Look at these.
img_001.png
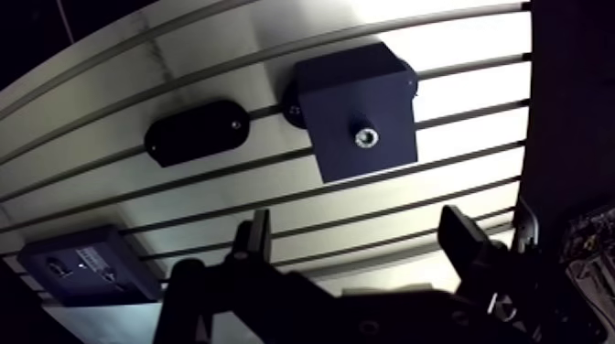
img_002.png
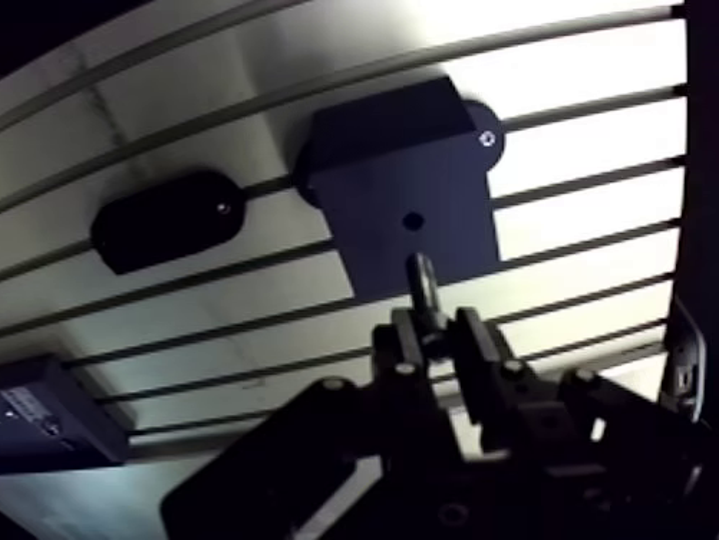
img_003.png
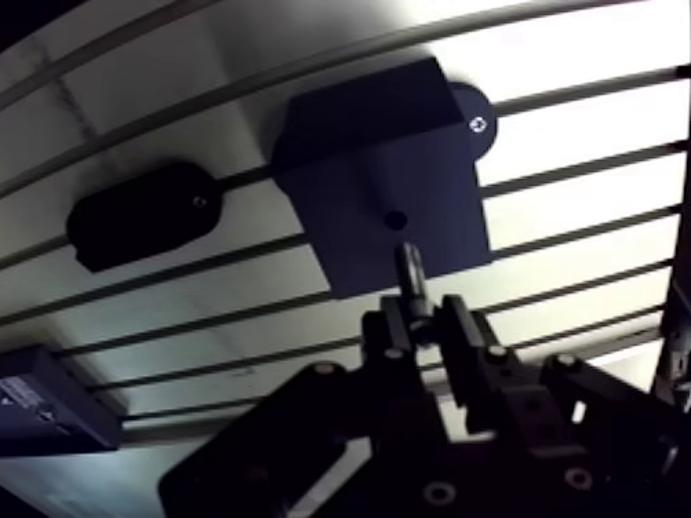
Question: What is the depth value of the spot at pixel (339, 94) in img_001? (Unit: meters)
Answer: 0.221 m

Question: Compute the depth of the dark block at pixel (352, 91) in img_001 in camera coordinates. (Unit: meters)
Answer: 0.219 m

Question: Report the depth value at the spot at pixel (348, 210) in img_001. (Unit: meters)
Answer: 0.376 m

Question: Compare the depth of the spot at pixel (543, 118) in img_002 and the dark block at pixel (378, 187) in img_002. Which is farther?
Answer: The spot at pixel (543, 118) in img_002

